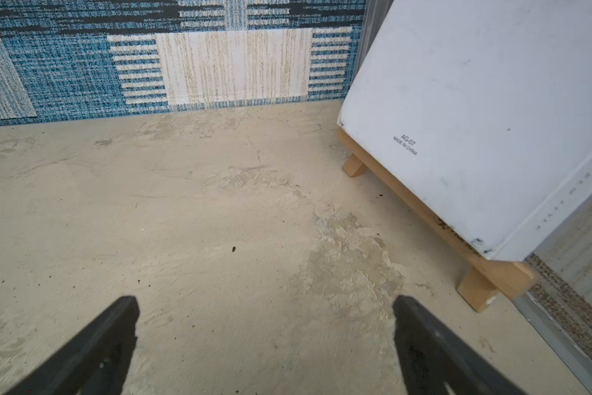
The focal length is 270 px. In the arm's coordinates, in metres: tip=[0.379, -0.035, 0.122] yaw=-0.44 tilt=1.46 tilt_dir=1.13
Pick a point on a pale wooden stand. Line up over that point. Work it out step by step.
Pale wooden stand: pixel (490, 278)
Going straight down, the gripper lands: below the image
Gap right in the image ≈ 0.149 m
Gap up in the image ≈ 0.058 m
Image right, in the arm's axes = (cos(yaw), sin(yaw)) = (cos(-0.44), sin(-0.44)) = (0.905, -0.426)
Image up, in the arm's axes = (-sin(yaw), cos(yaw)) = (0.426, 0.905)
Move = gap right * image right + gap up * image up = 0.149 * (0.905, -0.426) + 0.058 * (0.426, 0.905) = (0.160, -0.011) m
New position = tip + move = (0.379, -0.035) + (0.160, -0.011) = (0.539, -0.046) m
Distance to move = sqrt(0.160^2 + (-0.011)^2) = 0.160 m
Lined up before moving (within 0.02 m)? 0.160 >= 0.02, so no
